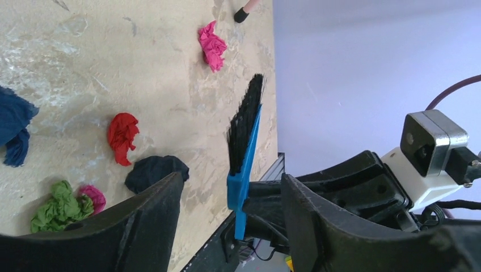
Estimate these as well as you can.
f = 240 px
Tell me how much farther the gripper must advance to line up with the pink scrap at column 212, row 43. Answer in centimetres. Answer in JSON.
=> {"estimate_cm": 27.1}
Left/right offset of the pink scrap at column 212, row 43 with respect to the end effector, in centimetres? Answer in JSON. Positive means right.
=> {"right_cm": -3.9}
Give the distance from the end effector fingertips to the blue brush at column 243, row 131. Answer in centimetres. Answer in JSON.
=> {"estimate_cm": 3.0}
